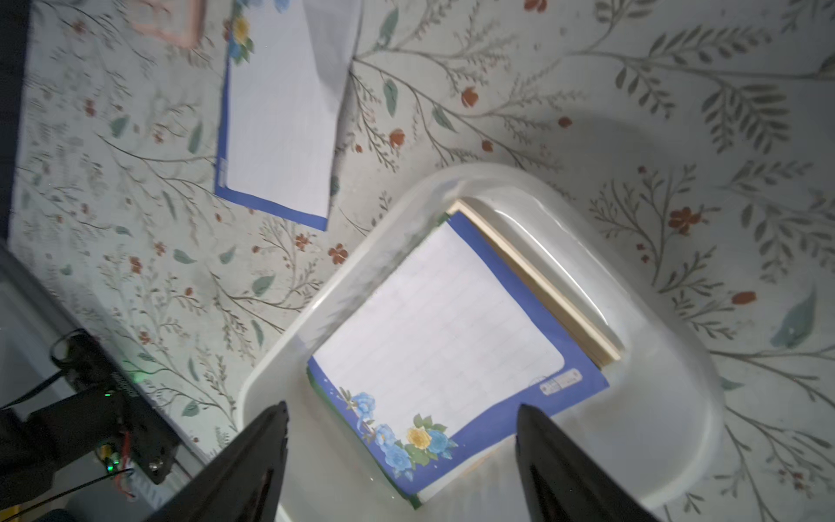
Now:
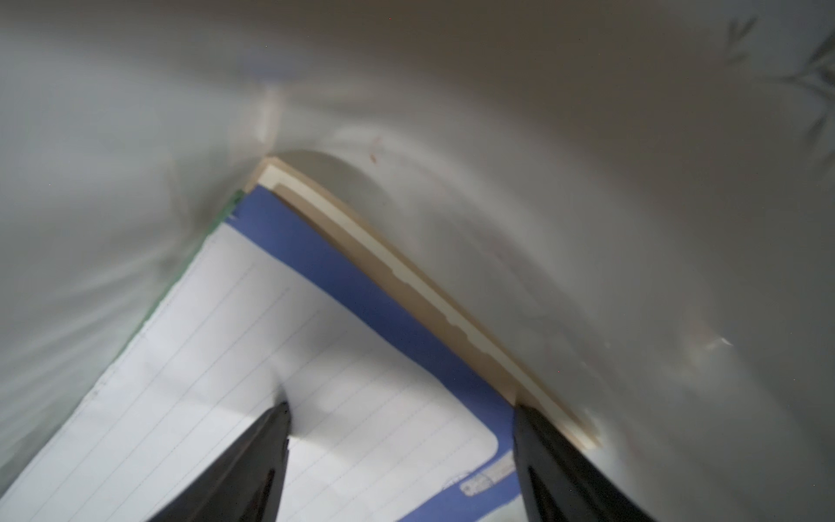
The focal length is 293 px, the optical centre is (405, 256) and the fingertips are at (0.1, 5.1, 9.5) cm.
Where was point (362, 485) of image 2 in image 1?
[481, 374]
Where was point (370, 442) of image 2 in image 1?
[491, 347]
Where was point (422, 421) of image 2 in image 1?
[518, 338]
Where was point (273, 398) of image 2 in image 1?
[444, 318]
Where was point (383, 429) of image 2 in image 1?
[498, 340]
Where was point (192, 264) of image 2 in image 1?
[423, 237]
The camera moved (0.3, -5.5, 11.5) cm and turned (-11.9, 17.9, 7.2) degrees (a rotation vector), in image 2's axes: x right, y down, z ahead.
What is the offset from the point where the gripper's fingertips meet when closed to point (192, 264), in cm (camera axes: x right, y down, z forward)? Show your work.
In image 1: (423, 237)
Lens distortion: small
Corrected for the turn = (423, 237) rotated by (11.9, -17.9, -7.2) degrees = (322, 176)
Parallax in x = 322 - 192 = 130 px
Pixels from centre = 322 - 405 = -83 px
Depth = (focal length * move right - pixels from centre * move ahead) / parallax = (293 * 0.3 - (-83) * 11.5) / 130 = (87.9 - (-954.5)) / 130 = 1042.4 / 130 = 8.0 cm
Right of the camera = (x - centre x) * depth / focal length = (192 - 405) * 8.0 / 293 = -5.8 cm
Down from the camera = (y - centre y) * depth / focal length = (264 - 256) * 8.0 / 293 = 0.2 cm
Offset = (right, down, depth) - fingertips = (-5.8, 0.2, 8.0) - (0.1, 5.1, 9.5) = (-5.9, -4.9, -1.5) cm
Between the fingers? no
